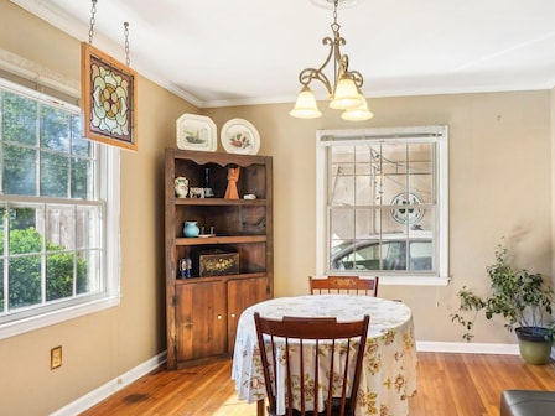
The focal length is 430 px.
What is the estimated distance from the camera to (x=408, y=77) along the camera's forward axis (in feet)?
12.6

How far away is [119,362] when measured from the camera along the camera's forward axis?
341cm

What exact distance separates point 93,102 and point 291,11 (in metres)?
1.28

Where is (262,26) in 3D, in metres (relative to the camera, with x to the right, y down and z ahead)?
(-0.10, -1.19, 2.89)

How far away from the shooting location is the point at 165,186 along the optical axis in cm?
389

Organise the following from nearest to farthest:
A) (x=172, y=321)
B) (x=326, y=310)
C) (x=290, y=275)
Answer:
(x=326, y=310) < (x=172, y=321) < (x=290, y=275)

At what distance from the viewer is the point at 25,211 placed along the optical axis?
2.68m

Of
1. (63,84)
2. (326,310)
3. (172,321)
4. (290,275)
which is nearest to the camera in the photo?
(326,310)

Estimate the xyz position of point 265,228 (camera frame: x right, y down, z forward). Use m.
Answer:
(-0.11, 0.20, 4.30)

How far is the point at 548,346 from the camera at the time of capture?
351 centimetres

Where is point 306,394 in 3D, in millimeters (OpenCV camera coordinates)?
(128, 805, 1850)

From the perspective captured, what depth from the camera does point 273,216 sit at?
4.45 m

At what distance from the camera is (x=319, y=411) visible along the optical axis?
1833 mm

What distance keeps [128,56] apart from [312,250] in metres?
2.40

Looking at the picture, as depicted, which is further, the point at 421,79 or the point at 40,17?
the point at 421,79

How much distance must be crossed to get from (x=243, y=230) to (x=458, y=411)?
8.44ft

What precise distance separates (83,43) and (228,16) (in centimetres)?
86

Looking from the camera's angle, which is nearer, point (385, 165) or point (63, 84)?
point (63, 84)

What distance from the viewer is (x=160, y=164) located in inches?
159

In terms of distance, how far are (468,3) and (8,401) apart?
3.42 metres

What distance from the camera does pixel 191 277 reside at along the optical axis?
3937 millimetres

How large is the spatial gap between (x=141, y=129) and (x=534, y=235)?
365cm

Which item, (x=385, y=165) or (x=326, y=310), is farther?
(x=385, y=165)
